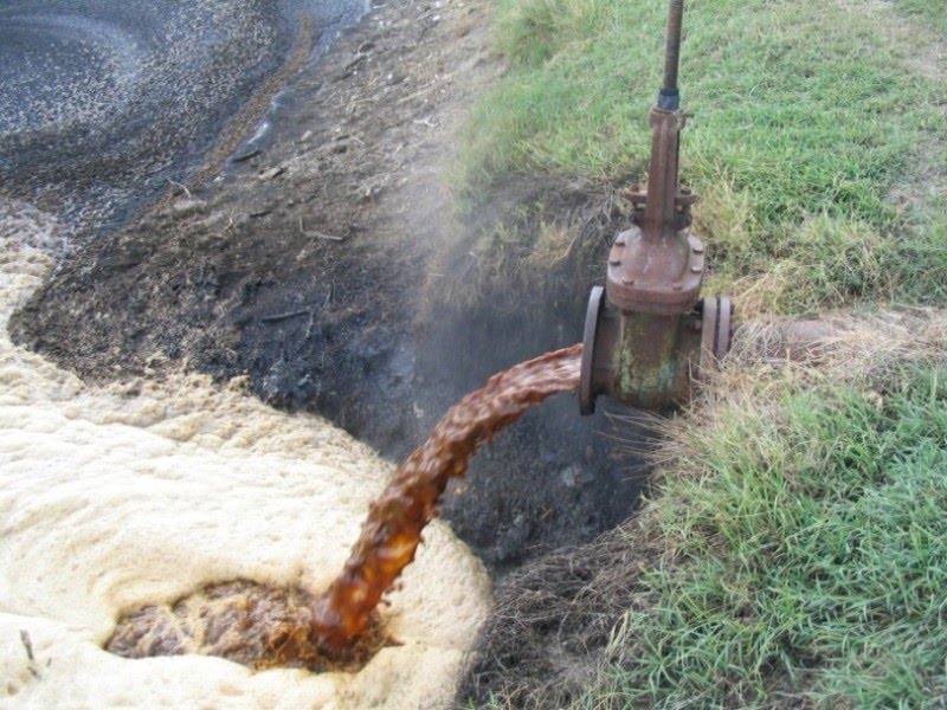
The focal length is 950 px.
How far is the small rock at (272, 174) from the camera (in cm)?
607.8
